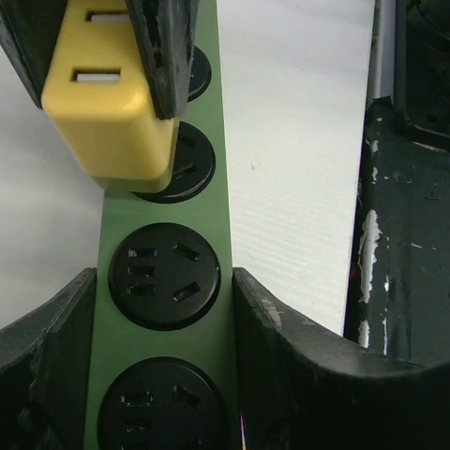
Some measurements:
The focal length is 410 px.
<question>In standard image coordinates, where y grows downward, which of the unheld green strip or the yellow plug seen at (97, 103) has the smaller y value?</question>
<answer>the yellow plug</answer>
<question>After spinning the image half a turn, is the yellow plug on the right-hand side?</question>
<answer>yes</answer>
